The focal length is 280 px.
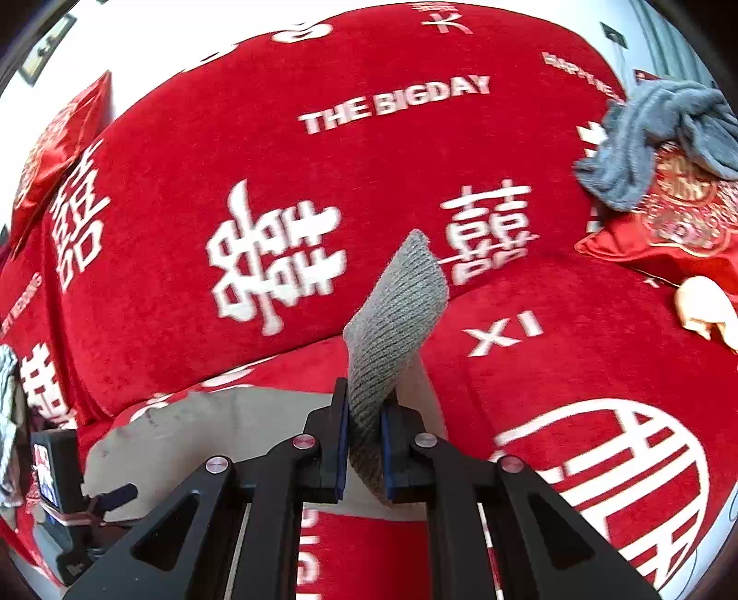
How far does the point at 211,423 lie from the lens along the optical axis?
12.98 inches

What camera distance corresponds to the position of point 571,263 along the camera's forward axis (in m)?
0.377

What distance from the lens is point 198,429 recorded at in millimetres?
327

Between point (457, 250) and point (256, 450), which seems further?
point (457, 250)

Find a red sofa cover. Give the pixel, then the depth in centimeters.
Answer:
(323, 153), 34.1 centimeters

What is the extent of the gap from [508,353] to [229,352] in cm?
39.7

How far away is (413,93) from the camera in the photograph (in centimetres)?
32.5

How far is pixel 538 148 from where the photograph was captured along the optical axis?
0.338 meters

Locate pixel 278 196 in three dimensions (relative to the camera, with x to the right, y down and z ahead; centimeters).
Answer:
(-11.2, -15.7, 34.4)

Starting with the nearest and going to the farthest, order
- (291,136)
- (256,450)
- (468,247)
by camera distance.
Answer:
(256,450) < (291,136) < (468,247)

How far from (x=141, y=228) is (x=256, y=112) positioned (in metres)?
0.244

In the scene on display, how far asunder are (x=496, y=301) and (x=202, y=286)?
431 millimetres

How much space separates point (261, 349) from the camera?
414 millimetres

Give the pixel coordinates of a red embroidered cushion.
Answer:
[683, 231]

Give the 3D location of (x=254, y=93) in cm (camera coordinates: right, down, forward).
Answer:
(-15.7, -32.2, 29.7)

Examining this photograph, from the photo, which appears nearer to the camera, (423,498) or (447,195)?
(423,498)

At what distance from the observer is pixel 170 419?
0.364m

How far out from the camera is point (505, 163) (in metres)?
0.348

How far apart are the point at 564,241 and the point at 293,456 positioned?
52.9cm

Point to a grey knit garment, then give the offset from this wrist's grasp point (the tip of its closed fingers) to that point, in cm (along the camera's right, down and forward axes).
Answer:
(194, 429), offset (-24.0, 12.7, 20.0)
